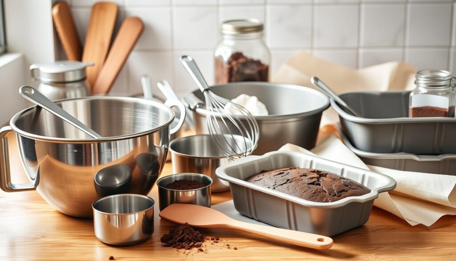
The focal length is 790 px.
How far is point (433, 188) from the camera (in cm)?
111.8
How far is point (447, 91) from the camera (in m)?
1.266
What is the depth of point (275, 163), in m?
1.153
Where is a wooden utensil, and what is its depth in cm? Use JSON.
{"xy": [230, 223], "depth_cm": 104.7}
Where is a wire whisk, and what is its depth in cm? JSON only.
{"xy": [225, 119], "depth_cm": 127.4}
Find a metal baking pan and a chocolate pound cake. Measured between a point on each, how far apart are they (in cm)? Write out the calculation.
Metal baking pan: at (298, 206), depth ≈ 100.4 cm
Chocolate pound cake: at (309, 184), depth ≈ 104.4 cm
Gap across the image ≈ 3.2 cm
Depth gap = 104.4 - 100.4 = 4.0 cm
Distance = √(gap across the image² + depth gap²) = √(3.2² + 4.0²) = 5.1 cm
